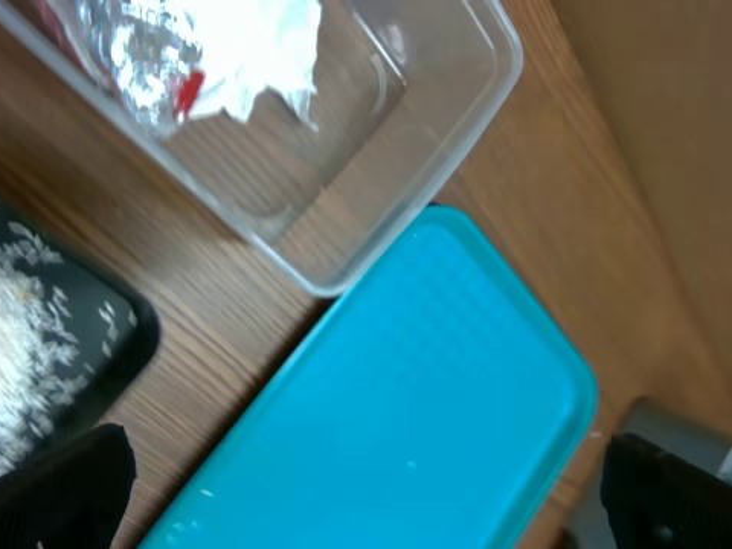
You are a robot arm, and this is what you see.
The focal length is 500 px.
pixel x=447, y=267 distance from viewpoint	39 cm
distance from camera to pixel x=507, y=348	44 cm
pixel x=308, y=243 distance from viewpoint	34 cm
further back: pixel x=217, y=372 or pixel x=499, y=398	pixel x=499, y=398
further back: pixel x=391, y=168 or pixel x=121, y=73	pixel x=391, y=168
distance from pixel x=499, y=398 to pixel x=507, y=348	5 cm
